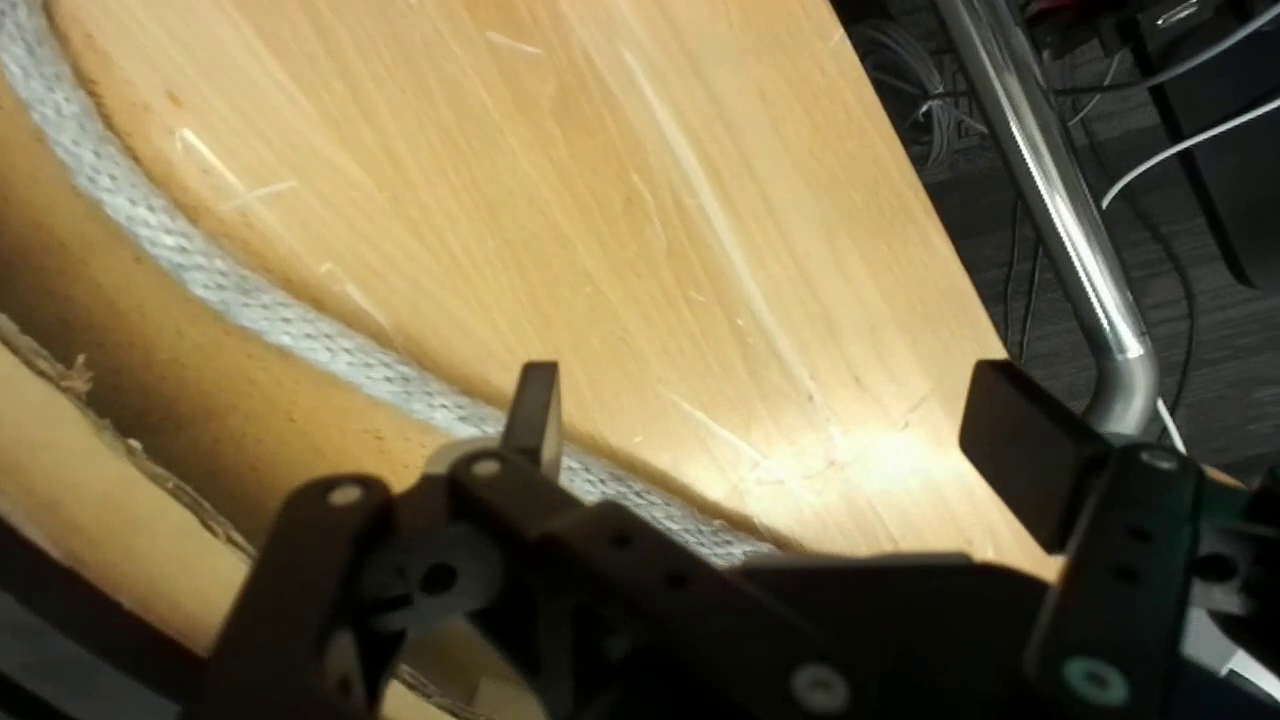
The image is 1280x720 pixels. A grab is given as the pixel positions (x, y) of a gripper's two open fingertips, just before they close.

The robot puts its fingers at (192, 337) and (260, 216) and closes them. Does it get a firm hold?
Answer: Yes

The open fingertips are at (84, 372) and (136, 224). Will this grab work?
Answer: No

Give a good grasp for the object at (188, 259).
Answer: [[195, 318], [259, 240]]

